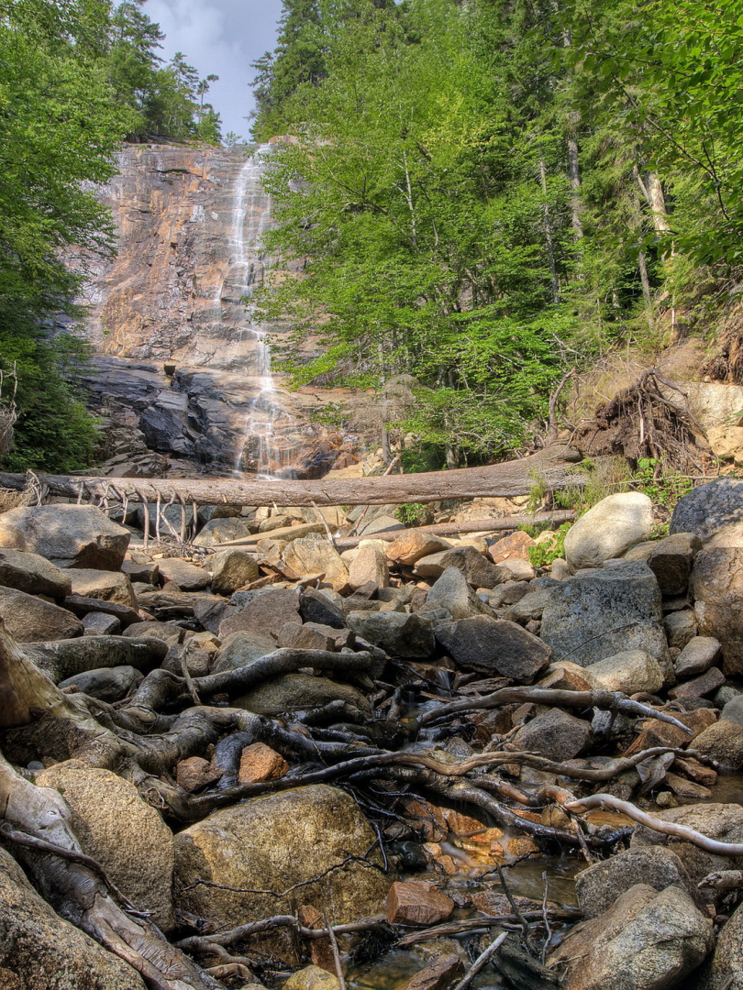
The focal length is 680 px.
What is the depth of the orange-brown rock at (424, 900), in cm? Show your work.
Edge pixels: (385, 902), (454, 905)
Physical size: about 31.0 cm
Apparent size = sqrt((454 - 385)^2 + (905 - 902)^2) = 69 px
Distance from the camera = focal length * physical size / apparent size = 680 * 31.0 / 69 = 305.5 cm
